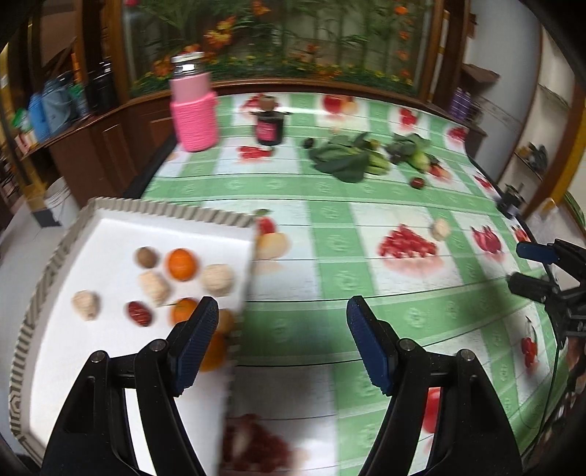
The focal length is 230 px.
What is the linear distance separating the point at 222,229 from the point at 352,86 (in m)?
1.224

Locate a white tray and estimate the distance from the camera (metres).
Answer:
[110,227], 0.228 metres

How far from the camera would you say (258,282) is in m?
0.215

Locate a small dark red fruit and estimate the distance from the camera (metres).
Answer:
[418,182], 0.326 metres

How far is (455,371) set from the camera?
54 millimetres

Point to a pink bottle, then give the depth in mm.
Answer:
(194, 110), 313 mm

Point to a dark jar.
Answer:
(270, 128)

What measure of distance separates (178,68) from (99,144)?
109.7cm

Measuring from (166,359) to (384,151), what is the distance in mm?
497

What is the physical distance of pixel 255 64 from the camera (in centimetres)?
93.9

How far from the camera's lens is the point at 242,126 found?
1.516 feet

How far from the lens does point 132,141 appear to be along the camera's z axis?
1.048 metres

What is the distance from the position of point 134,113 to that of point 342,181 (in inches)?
49.86

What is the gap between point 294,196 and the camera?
11.81 inches

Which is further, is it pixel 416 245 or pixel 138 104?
pixel 138 104

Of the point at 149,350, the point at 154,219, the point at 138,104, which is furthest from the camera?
the point at 138,104

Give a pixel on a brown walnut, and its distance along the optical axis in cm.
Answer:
[147, 257], 19.3 cm

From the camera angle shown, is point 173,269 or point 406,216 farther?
point 406,216

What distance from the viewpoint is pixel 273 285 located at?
0.702 ft

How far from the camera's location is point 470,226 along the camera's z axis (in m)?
0.288

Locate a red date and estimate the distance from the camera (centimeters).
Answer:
(139, 313), 16.1 centimeters

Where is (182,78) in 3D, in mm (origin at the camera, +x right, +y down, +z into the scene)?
(-163, -264, 270)

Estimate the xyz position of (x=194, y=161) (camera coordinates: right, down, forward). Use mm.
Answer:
(-153, -137, 357)
